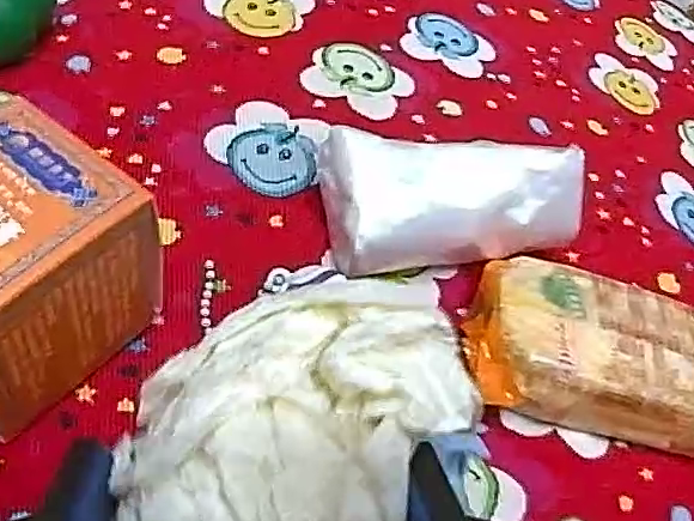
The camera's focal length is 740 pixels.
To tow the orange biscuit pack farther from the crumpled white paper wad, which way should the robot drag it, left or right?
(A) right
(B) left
A
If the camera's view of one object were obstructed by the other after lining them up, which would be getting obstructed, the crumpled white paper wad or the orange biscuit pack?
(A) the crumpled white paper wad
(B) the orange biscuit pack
B
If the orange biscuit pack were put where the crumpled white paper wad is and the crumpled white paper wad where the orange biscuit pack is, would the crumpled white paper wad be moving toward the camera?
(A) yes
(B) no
B
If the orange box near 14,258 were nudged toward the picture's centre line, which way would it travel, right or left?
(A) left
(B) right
B
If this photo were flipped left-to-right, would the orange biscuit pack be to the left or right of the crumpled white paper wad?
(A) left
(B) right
A
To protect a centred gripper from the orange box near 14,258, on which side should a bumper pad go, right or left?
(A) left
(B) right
A
